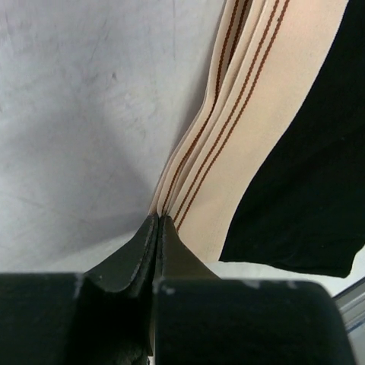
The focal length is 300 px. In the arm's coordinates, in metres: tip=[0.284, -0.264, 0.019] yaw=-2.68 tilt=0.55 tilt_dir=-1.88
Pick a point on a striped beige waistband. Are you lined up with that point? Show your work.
Striped beige waistband: at (249, 129)
Where the gripper would land: (159, 217)
Offset right in the picture ≈ 0.043 m
Offset up in the picture ≈ 0.042 m
Picture right, in the arm's axes = (cos(yaw), sin(yaw)) = (cos(-2.68), sin(-2.68)) = (-0.895, -0.445)
Picture up, in the arm's axes = (-sin(yaw), cos(yaw)) = (0.445, -0.895)
Move = offset right × picture right + offset up × picture up = 0.043 × (-0.895, -0.445) + 0.042 × (0.445, -0.895) = (-0.020, -0.057) m
Goal = tip + move = (0.284, -0.264) + (-0.020, -0.057) = (0.264, -0.321) m
Length of the move = √((-0.020)² + (-0.057)²) = 0.060 m
Lined up (within 0.02 m)? 0.060 ≥ 0.02, so no
